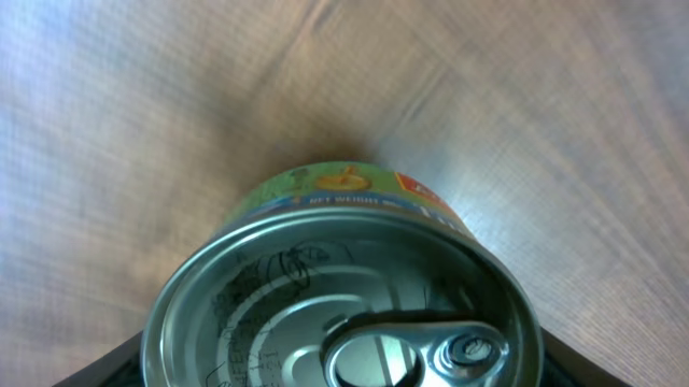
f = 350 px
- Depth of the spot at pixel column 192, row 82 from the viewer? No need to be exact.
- 79 mm, roughly.
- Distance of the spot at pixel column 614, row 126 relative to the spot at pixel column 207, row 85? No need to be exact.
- I'd say 143 mm.
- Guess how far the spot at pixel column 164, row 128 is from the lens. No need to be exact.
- 81 mm from the camera.
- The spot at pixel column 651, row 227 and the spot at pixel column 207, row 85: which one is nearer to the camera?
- Going with the spot at pixel column 207, row 85.
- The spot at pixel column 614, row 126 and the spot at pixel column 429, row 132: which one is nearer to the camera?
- Should be the spot at pixel column 429, row 132.
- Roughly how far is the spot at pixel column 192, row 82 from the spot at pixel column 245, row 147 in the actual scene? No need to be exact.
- roughly 19 mm
